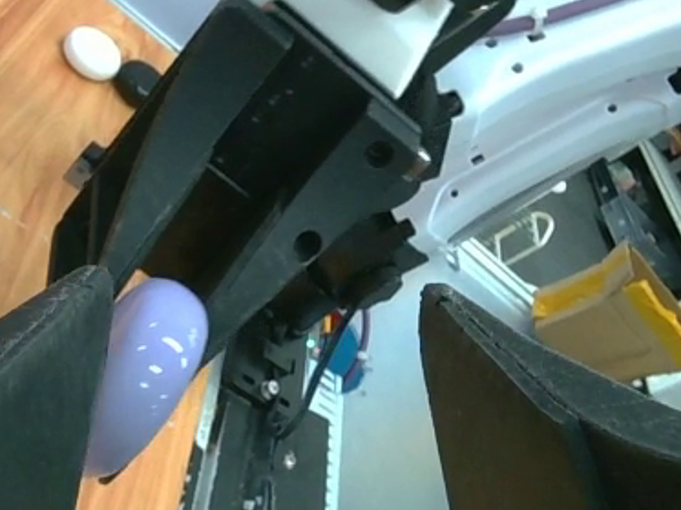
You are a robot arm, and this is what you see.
Give the depth of pixel (442, 183) relative to the camera.
Answer:
47.9 centimeters
In this image, which is closer: pixel (22, 176) or pixel (86, 55)?
Answer:
pixel (22, 176)
Pixel (380, 357) vs pixel (302, 161): is the first one nearer the camera?
Answer:
nope
Distance of pixel (159, 494) from camera < 90 centimeters?
Answer:
yep
At what distance from the camera does pixel (660, 205) appear?
Answer:
441.6 centimeters
